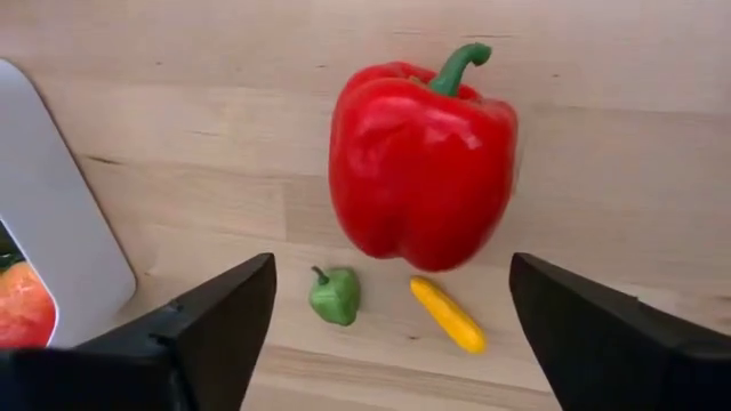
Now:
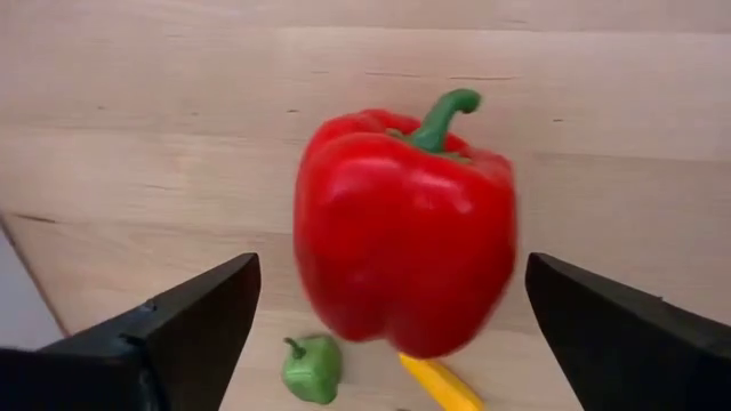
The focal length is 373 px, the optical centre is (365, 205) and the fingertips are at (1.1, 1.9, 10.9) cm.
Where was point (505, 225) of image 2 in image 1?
[503, 157]
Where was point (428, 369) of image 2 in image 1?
[435, 297]
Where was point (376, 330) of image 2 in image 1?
[394, 248]
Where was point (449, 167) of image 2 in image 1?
[459, 105]
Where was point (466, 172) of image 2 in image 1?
[473, 110]
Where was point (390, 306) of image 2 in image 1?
[406, 227]
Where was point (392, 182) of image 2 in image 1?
[412, 117]
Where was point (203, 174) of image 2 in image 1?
[243, 122]
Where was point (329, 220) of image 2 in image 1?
[360, 152]
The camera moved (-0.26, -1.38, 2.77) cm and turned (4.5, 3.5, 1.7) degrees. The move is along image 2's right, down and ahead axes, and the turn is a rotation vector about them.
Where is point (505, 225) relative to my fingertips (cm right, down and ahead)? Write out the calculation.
Match in image 1: (503, 157)
Lens distortion: small
Without the rotation = (503, 157) rotated by (-4.5, -3.5, -1.7) degrees = (476, 184)
Disparity in y = 184 - 225 = -41 px
Pixels from centre = 184 - 205 = -21 px
Depth = (focal length · move down - pixels from centre · move ahead) / disparity = (373 · (-1.38) - (-21) · 2.77) / (-41) = (-514.74 - (-58.17)) / (-41) = -456.57 / (-41) = 11.1 cm
Right of the camera = (x - centre x) · depth / focal length = (505 - 365) · 11.1 / 373 = 4.2 cm
Down from the camera = (y - centre y) · depth / focal length = (225 - 205) · 11.1 / 373 = 0.6 cm
From the fingertips = (right, down, depth) - fingertips = (4.2, 0.6, 11.1) - (1.1, 1.9, 10.9) = (3.1, -1.3, 0.2) cm
Between the fingers? maybe
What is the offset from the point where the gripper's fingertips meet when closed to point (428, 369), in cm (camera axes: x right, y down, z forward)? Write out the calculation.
Match in image 1: (435, 297)
Lens distortion: small
Without the rotation = (435, 297) rotated by (-4.5, -3.5, -1.7) degrees = (416, 326)
Disparity in y = 326 - 369 = -43 px
Pixels from centre = 326 - 205 = 121 px
Depth = (focal length · move down - pixels from centre · move ahead) / disparity = (373 · (-1.38) - 121 · 2.77) / (-43) = (-514.74 - 335.17) / (-43) = -849.91 / (-43) = 19.8 cm
Right of the camera = (x - centre x) · depth / focal length = (428 - 365) · 19.8 / 373 = 3.3 cm
Down from the camera = (y - centre y) · depth / focal length = (369 - 205) · 19.8 / 373 = 8.7 cm
From the fingertips = (right, down, depth) - fingertips = (3.3, 8.7, 19.8) - (1.1, 1.9, 10.9) = (2.2, 6.8, 8.9) cm
Between the fingers? no
